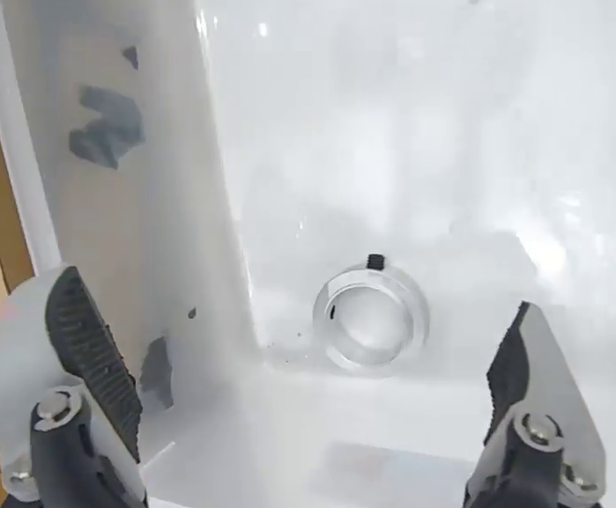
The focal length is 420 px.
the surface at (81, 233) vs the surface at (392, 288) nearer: the surface at (81, 233)
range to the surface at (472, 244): 175 millimetres
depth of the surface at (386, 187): 183 millimetres
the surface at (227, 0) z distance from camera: 190 millimetres
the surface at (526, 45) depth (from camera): 154 millimetres
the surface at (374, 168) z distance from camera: 182 millimetres
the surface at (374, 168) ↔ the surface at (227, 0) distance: 100 millimetres
